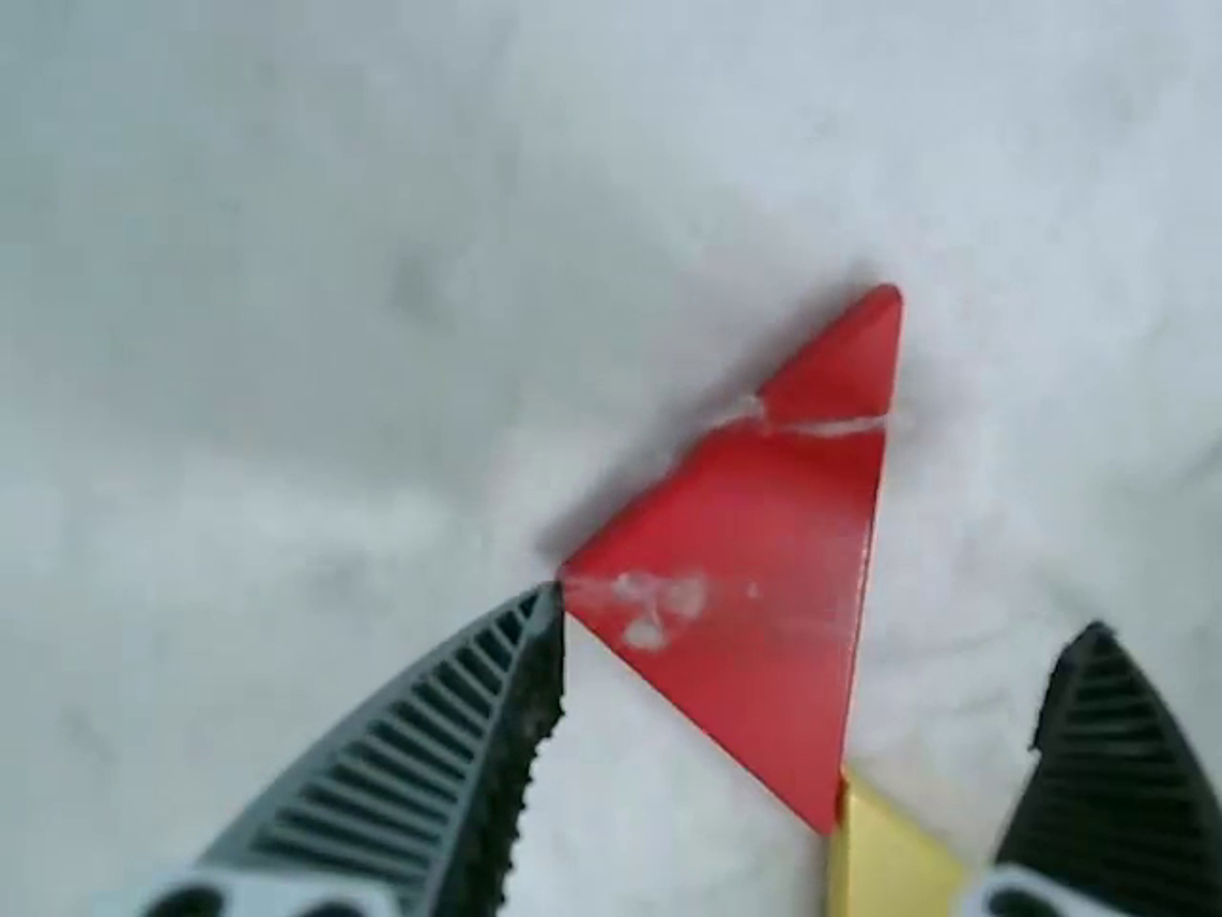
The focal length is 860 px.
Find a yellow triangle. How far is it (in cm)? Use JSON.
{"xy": [888, 868], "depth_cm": 15.8}
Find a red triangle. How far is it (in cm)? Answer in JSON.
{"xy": [722, 583], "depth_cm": 14.2}
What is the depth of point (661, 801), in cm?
15.6
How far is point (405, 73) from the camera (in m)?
0.122
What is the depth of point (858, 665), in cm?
15.3
